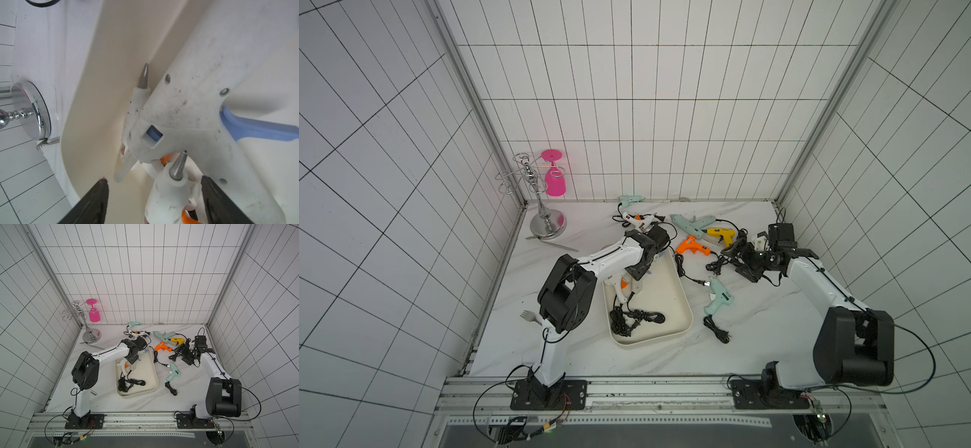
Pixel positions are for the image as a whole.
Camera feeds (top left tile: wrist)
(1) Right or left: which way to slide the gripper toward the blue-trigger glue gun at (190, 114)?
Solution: The blue-trigger glue gun at (190, 114)? right.
